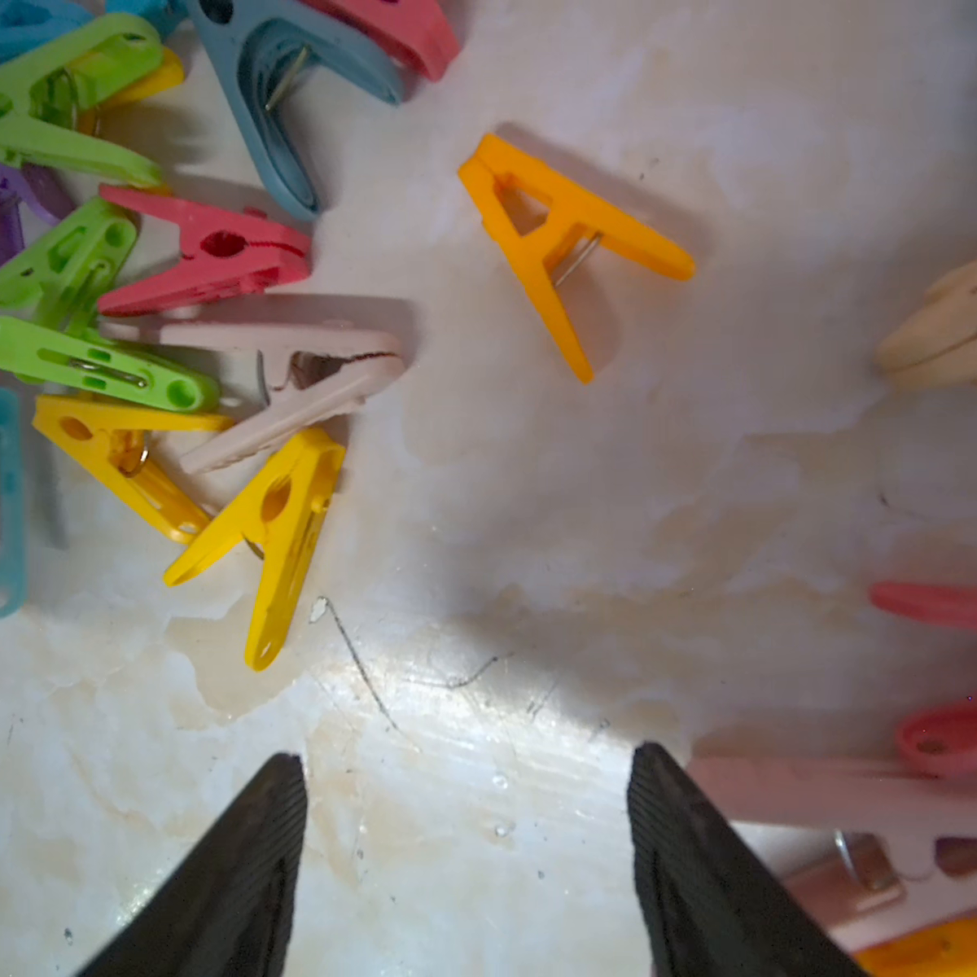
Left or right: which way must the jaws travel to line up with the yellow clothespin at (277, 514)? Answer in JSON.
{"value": "left"}
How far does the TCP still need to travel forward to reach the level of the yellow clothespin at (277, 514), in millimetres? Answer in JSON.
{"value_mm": 52}
